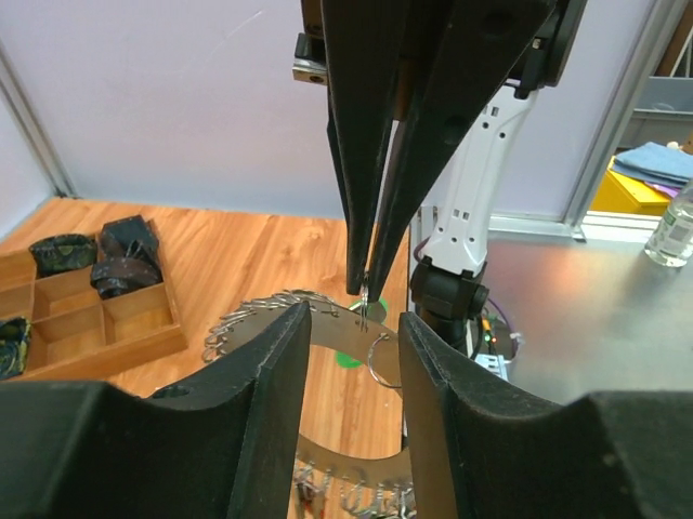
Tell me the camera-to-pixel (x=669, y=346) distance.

The distance from the camera to pixel (x=669, y=346) is 57.7 cm.

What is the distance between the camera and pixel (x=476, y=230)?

Pixel (x=476, y=230) is at a depth of 44.9 cm.

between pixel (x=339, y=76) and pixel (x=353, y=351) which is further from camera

Of the two, pixel (x=339, y=76) and pixel (x=353, y=351), the farther is pixel (x=353, y=351).

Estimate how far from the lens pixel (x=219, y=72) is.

Pixel (x=219, y=72) has a depth from the camera of 68.8 cm.

